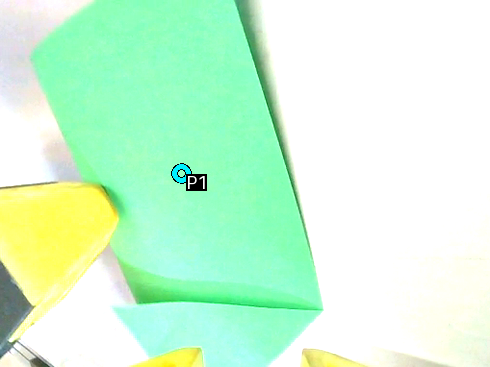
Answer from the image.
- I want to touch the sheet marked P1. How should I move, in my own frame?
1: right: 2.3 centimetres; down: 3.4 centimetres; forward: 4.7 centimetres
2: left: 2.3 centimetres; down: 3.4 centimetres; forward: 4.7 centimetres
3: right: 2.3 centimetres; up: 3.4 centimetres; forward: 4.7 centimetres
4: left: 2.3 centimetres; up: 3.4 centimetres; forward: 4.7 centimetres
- 4
